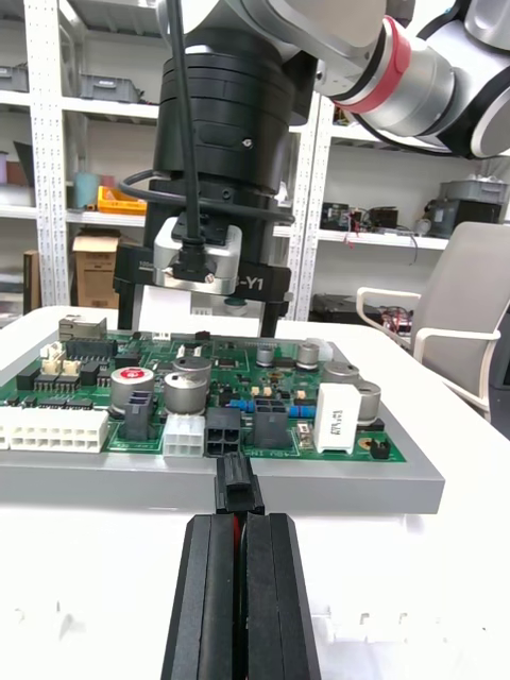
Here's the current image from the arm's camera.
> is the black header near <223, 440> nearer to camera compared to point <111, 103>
Yep
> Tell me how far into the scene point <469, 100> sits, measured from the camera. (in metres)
About 0.334 m from the camera.
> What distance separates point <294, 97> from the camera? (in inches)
Roughly 10.2 in from the viewpoint.
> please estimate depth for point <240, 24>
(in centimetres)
It's about 22.7 cm away.
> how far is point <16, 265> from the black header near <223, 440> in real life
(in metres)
~2.789 m
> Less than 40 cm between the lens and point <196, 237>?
Yep
